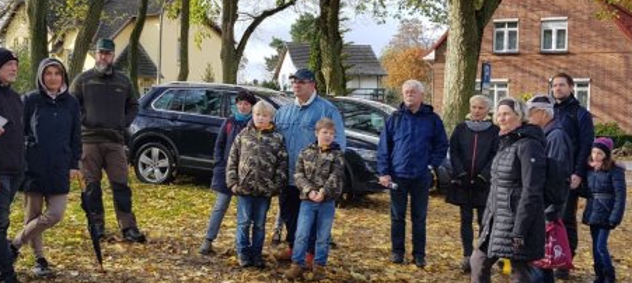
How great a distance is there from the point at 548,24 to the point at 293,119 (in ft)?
107

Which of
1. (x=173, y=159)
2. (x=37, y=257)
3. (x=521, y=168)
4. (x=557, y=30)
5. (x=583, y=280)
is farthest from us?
(x=557, y=30)

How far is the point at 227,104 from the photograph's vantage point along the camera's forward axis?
13.3 meters

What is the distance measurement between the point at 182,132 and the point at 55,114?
6.37 m

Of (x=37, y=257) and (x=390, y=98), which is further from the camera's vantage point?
(x=390, y=98)

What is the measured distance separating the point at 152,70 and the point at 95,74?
146 ft

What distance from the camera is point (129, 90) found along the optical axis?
8.93 metres

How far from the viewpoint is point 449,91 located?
15.1 metres

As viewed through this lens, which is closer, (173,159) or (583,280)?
(583,280)

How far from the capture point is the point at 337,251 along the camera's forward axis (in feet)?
30.3

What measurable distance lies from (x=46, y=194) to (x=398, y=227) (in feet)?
12.4

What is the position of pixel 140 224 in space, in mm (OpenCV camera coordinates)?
(-2200, 1048, 9968)

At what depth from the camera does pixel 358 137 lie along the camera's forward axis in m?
12.5

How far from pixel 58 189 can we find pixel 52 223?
298 mm

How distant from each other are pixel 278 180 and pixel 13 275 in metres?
2.68

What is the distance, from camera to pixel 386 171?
8585 millimetres

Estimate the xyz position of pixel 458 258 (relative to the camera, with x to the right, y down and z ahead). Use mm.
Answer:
(1627, 1337, 9310)

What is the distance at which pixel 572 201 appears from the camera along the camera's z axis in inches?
316

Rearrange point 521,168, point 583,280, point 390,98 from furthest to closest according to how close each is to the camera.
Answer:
1. point 390,98
2. point 583,280
3. point 521,168

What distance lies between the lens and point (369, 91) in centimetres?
6405

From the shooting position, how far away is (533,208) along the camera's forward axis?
569cm

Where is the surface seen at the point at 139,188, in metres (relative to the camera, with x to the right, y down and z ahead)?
(-2.90, 0.77, 13.01)

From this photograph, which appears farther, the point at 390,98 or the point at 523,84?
the point at 390,98
